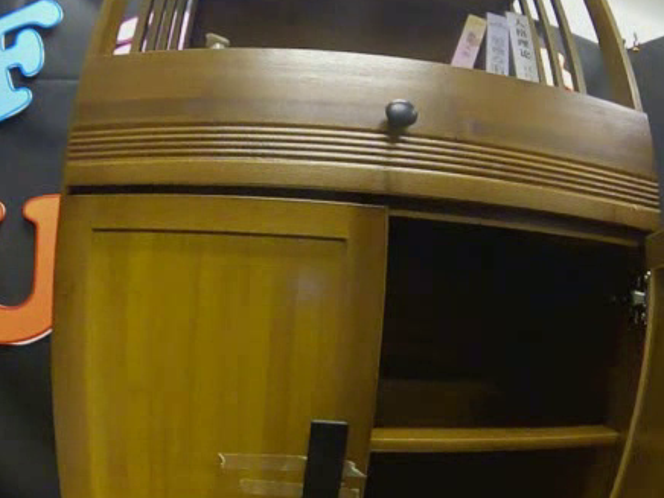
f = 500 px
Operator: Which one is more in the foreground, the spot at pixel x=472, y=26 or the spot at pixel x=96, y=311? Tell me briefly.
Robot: Looks like the spot at pixel x=96, y=311.
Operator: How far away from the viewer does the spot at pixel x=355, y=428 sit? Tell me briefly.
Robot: Approximately 36.8 centimeters.
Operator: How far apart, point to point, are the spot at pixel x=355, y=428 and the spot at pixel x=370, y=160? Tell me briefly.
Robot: Roughly 24.6 centimeters.
